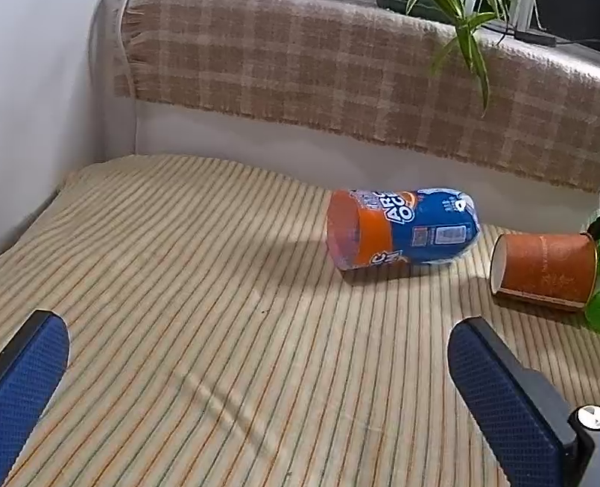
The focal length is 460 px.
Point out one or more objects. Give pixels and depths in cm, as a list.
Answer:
- plaid backrest [327,67]: 45.4 cm

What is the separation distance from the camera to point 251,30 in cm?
44.3

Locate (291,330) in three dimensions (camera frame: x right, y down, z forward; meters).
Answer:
(-0.006, 0.061, 0.317)

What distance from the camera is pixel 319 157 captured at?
1.690 feet

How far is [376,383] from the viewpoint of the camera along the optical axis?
289 mm

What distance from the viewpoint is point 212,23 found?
445 mm

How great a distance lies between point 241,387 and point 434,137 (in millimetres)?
342

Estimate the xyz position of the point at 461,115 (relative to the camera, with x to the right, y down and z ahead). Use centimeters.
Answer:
(17.6, -13.2, 45.9)

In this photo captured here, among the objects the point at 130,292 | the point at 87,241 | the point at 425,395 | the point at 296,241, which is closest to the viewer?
the point at 425,395

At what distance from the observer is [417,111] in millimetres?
463

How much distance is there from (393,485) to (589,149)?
430mm

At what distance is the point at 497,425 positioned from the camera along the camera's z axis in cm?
8.6

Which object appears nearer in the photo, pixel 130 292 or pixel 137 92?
pixel 130 292

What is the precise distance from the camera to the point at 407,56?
1.424 ft

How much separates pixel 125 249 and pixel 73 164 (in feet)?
0.677

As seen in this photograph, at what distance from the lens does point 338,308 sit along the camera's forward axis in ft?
1.141

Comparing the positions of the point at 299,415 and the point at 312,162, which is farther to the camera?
the point at 312,162

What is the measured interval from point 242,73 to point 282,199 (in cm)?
14.4
